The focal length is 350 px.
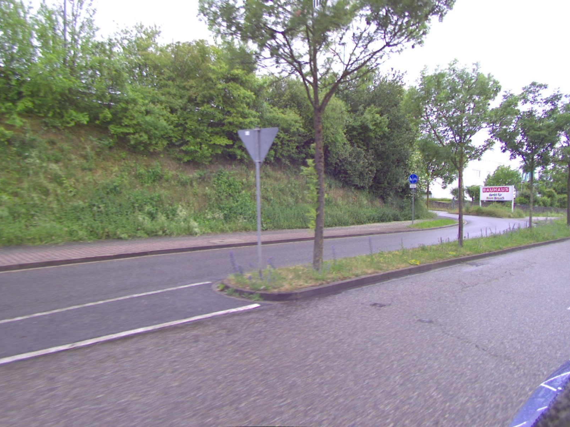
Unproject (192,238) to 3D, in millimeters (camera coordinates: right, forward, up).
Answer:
(-3272, 12385, -841)

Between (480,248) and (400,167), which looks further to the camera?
(400,167)

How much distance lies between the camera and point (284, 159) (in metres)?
20.4

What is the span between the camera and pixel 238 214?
15928 millimetres

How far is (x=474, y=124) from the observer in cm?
1225

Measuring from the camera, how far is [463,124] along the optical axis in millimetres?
12302

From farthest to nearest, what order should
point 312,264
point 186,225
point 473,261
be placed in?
1. point 186,225
2. point 473,261
3. point 312,264

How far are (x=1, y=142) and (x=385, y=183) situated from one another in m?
22.5

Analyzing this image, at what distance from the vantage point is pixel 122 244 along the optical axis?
34.4 ft

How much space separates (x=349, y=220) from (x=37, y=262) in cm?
1658

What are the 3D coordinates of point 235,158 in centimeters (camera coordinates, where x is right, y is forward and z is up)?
(-261, 1852, 280)

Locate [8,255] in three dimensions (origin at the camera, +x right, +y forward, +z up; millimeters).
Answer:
(-6550, 8075, -958)

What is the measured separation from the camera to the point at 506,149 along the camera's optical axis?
62.0ft

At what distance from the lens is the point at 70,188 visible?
467 inches

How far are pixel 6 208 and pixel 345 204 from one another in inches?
678

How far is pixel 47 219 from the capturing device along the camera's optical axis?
10.6 metres

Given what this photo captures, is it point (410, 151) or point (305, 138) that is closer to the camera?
point (305, 138)

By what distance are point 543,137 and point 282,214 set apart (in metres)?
13.7

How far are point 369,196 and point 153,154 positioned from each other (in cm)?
1609

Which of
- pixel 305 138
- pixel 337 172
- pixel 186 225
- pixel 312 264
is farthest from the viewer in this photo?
pixel 337 172

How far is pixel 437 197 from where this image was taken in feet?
188

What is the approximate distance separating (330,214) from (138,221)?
11.3m

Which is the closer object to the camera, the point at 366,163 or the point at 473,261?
the point at 473,261
